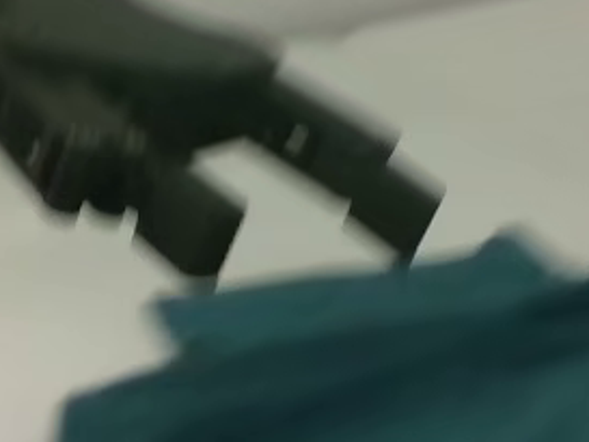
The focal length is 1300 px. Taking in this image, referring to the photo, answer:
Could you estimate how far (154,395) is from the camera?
536 mm

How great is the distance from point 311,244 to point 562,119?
22.8 cm

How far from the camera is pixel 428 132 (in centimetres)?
80.8

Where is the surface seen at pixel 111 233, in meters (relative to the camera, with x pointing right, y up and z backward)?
(-0.097, -0.007, -0.691)

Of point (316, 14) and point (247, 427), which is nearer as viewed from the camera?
point (247, 427)

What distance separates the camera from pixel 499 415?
0.519 meters

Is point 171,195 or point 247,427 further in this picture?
point 247,427

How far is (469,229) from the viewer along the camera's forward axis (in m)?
0.682

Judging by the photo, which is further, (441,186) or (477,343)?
(441,186)

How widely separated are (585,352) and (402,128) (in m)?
0.289

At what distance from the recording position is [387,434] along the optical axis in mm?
510

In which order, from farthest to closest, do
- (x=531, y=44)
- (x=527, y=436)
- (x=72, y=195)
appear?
1. (x=531, y=44)
2. (x=527, y=436)
3. (x=72, y=195)

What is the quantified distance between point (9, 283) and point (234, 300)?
4.55 inches

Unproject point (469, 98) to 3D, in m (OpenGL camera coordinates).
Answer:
(0.114, 0.081, -0.861)

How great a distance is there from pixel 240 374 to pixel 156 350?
0.052 metres

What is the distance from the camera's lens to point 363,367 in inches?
21.71

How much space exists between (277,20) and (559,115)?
0.237 meters

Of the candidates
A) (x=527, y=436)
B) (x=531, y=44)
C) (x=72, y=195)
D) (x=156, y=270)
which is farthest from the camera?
(x=531, y=44)

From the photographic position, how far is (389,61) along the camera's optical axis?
931 millimetres

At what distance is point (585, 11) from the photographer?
3.355 feet

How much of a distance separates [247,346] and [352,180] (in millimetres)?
207

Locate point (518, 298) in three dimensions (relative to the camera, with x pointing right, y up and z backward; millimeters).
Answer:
(101, -35, -592)

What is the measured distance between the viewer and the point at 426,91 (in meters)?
0.873
